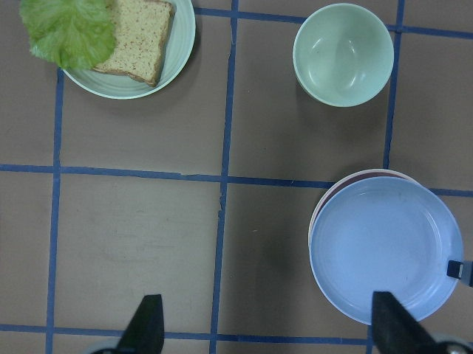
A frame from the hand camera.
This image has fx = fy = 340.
How far forward of the tool tip is the cream-white plate at (111, 86), along the tool axis? A rough figure will do. Tell me briefly.

342 millimeters forward.

What's the fingertip-to-target distance if the target is the blue plate at (385, 235)? A rough figure will do. Tell me briefly.

414 millimeters, roughly.

Teleop check: in the wrist view, should I jog up or down to line up with the cream-white plate at (111, 86), and how far? A rough figure will do. Tell me briefly.

Roughly 150 millimeters up.

Tell me the sideways distance I'd have to cover to line up with the cream-white plate at (111, 86). A rough figure will do. Tell me briefly.

That's 195 millimeters left.

